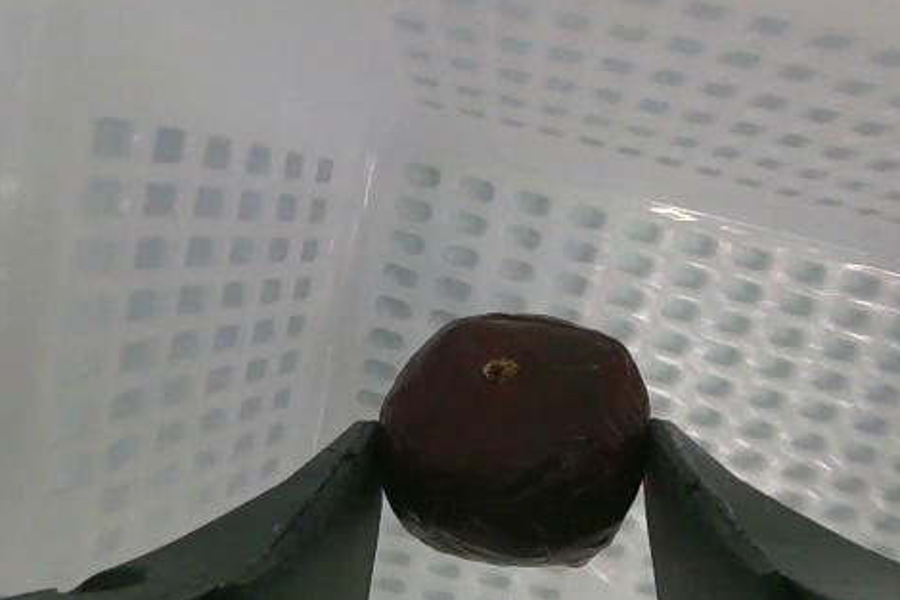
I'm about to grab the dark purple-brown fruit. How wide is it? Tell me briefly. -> Roughly 5.0 cm.
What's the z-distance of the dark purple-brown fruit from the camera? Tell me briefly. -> 13.0 cm.
